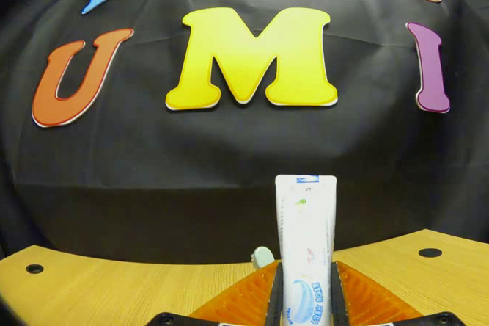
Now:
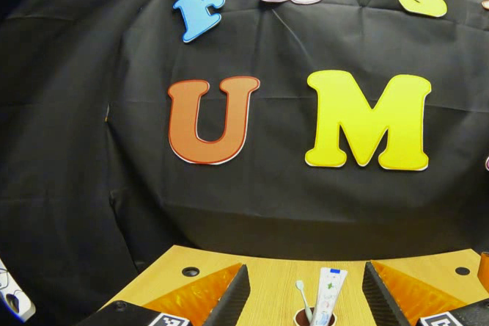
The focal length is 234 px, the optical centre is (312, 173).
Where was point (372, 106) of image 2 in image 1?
[255, 35]
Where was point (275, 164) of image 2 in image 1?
[129, 113]
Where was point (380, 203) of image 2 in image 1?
[275, 155]
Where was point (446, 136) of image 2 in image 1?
[357, 68]
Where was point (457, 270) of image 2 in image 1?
[421, 253]
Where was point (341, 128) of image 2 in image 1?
[214, 60]
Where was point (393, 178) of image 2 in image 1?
[289, 118]
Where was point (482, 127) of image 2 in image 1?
[401, 59]
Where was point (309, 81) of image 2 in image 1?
[184, 19]
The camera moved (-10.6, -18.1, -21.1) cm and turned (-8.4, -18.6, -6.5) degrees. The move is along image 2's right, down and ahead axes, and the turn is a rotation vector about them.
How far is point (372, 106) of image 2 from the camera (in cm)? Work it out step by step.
In image 1: (255, 35)
Lens distortion: too large to triangulate
Depth ≈ 56.6 cm
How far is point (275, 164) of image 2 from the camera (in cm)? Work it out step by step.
In image 1: (129, 113)
Lens distortion: too large to triangulate
Depth ≈ 58.9 cm
